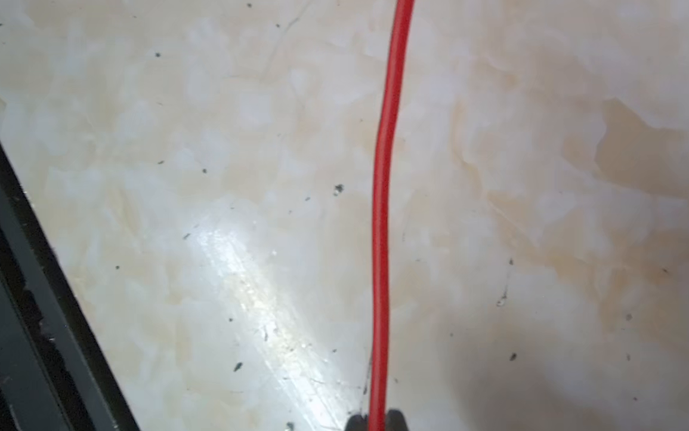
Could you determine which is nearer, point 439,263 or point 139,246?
point 439,263

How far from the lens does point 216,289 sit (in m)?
0.172

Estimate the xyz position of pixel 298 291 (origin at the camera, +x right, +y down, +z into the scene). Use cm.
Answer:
(-1.8, 2.8, 16.5)

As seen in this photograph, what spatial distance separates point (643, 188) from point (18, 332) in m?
0.263

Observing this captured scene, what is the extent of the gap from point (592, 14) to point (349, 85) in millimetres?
103

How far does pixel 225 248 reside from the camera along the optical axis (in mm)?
174

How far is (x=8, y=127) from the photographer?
0.206 metres

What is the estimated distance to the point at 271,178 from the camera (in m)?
0.174

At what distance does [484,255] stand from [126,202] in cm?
15.6

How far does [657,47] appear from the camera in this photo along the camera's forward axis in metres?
0.147

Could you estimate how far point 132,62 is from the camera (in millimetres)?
196

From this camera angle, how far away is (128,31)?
19.9 centimetres

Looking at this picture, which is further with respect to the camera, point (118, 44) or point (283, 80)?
point (118, 44)

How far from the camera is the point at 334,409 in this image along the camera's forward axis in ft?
0.511

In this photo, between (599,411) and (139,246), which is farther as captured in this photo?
(139,246)

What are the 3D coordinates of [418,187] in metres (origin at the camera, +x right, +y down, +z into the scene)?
(0.030, -0.011, 0.160)

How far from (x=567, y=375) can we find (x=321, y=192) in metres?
0.113
